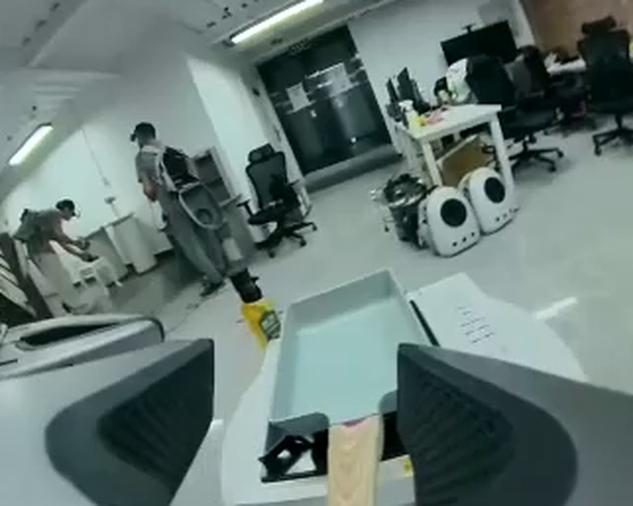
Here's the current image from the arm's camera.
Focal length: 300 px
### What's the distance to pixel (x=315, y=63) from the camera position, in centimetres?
About 423 cm

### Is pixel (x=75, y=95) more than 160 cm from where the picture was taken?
Yes

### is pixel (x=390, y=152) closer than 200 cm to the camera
No

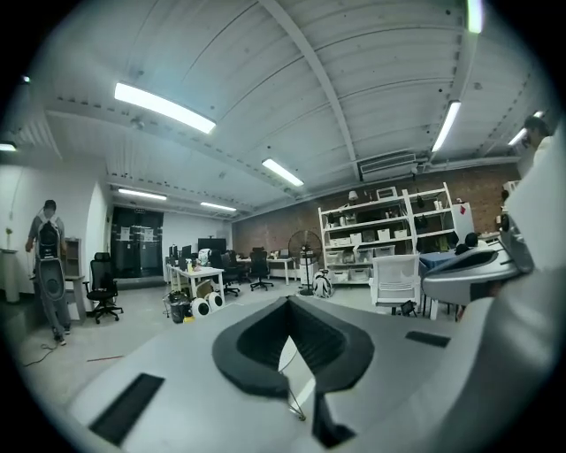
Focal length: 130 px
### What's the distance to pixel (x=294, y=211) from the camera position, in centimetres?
About 427 cm

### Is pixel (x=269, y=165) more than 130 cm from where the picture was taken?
Yes

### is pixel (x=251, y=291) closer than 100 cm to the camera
No

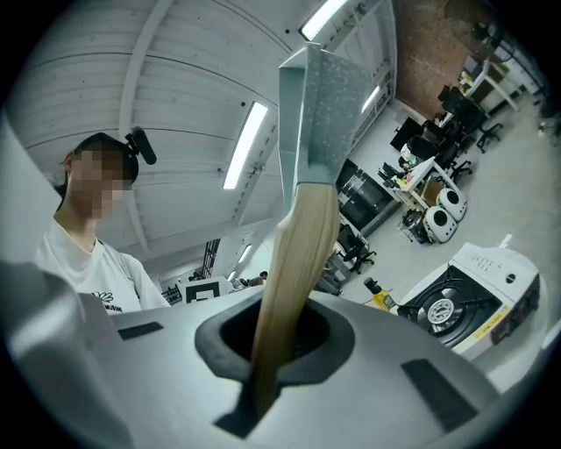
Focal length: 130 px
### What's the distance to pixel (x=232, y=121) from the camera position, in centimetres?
About 141 cm

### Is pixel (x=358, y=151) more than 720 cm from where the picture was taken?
No

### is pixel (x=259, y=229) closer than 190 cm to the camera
No

